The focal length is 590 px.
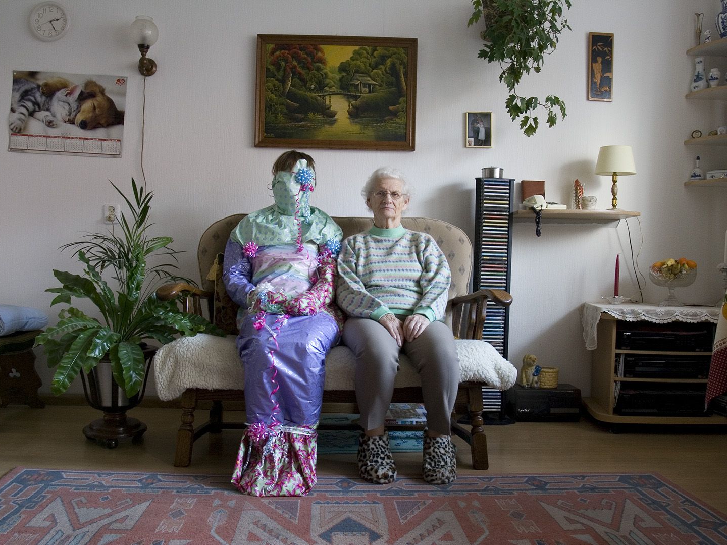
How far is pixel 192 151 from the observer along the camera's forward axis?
3096 mm

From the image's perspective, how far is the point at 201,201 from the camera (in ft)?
10.2

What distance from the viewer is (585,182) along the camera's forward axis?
125 inches

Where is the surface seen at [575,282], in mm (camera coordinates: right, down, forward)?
(1158, 57, 3220)

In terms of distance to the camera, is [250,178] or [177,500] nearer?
[177,500]

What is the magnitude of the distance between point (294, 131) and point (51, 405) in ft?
6.30

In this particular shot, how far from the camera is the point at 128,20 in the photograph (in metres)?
3.06

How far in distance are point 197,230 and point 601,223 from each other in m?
2.17

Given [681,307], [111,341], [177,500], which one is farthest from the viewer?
[681,307]

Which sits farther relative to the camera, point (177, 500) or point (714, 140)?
point (714, 140)

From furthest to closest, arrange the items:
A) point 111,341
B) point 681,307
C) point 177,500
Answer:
point 681,307 > point 111,341 > point 177,500

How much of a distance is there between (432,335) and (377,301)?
280mm

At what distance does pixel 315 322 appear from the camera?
2238 mm

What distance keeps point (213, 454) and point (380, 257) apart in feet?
3.51

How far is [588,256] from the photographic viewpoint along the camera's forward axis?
322cm

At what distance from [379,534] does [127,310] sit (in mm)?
1428

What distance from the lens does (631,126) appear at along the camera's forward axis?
10.5 feet

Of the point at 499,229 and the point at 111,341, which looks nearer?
the point at 111,341

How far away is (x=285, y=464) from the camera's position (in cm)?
205

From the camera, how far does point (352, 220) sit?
9.22 feet

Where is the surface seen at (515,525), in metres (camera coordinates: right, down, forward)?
(0.46, 0.77, 1.78)

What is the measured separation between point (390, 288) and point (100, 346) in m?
1.17

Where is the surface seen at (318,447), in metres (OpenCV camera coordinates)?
(-0.19, 0.75, 2.50)
